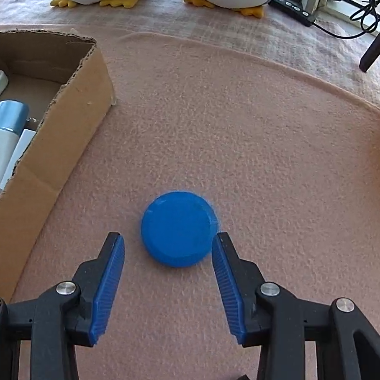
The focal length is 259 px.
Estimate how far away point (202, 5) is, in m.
0.281
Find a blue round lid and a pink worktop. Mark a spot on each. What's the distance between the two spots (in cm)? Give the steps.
Blue round lid: at (179, 228), depth ≈ 16.0 cm
Pink worktop: at (271, 142), depth ≈ 19.5 cm
Gap across the image ≈ 9.6 cm
Depth gap = 19.5 - 16.0 = 3.5 cm
Distance = √(gap across the image² + depth gap²) = √(9.6² + 3.5²) = 10.2 cm
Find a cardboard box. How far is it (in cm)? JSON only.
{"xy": [66, 150], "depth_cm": 17.1}
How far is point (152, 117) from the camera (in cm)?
21.1
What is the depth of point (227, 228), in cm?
17.1
